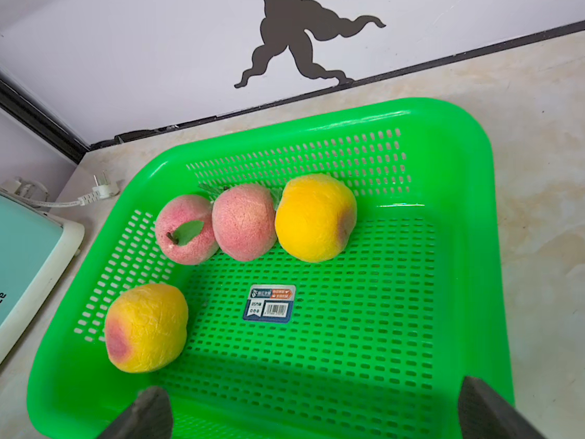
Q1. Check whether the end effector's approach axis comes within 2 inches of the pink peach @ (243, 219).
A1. Nope.

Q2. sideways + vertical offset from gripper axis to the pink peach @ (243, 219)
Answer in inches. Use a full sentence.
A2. It's 2.8 inches left and 2.9 inches down in the gripper's frame.

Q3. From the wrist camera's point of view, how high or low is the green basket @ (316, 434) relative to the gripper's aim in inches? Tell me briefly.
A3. The green basket @ (316, 434) is 7.2 inches down.

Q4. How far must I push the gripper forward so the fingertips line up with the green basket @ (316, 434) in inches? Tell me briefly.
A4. Approx. 4.2 inches.

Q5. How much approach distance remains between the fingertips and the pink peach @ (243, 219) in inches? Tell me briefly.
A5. 9.2 inches or so.

